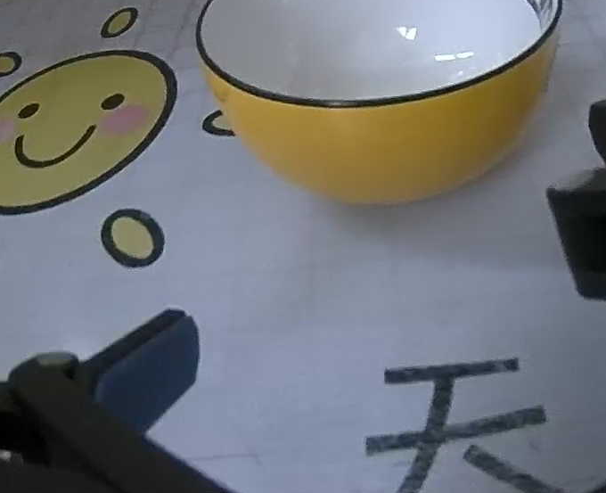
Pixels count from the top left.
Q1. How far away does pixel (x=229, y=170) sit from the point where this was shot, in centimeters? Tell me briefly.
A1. Around 24.6 cm.

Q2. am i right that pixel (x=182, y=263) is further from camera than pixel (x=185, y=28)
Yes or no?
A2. No.

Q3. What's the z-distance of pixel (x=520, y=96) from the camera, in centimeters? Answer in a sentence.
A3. The depth is 16.4 cm.

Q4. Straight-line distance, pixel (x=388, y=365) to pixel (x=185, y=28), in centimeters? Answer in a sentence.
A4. I'd say 22.4 cm.

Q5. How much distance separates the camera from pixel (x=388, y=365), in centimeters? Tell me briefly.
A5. Somewhere near 17.9 cm.

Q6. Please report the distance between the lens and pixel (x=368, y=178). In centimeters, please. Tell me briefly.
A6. 17.3 cm or so.

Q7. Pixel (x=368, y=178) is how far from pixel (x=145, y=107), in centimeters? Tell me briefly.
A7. roughly 15.0 cm

